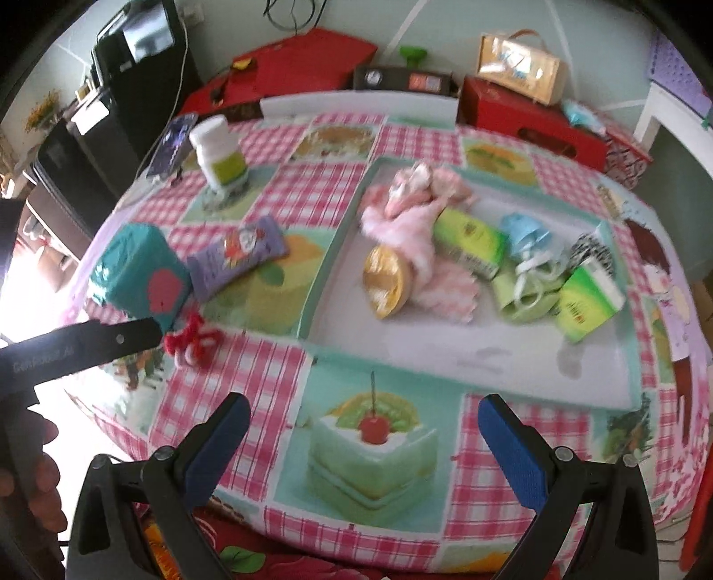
| lens-to-shallow mint tray seen at column 468, row 357 distance | 19.3 centimeters |
| deeper of the spot at pixel column 170, row 361 and the spot at pixel column 293, row 542 | the spot at pixel column 170, row 361 |
| camera-to-spot at pixel column 272, row 374 distance | 20.0 centimeters |
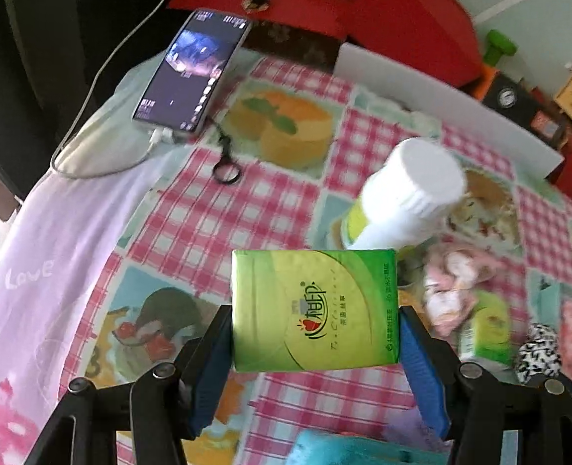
| lens-to-checked tablecloth seen at column 265, row 196 distance | 25.4 centimeters |
| deeper of the spot at pixel column 137, row 206 and the glossy green tissue pack seen at column 314, row 309 | the spot at pixel column 137, row 206 |
| camera-to-spot at pixel column 349, row 277 distance | 10.7 centimeters |
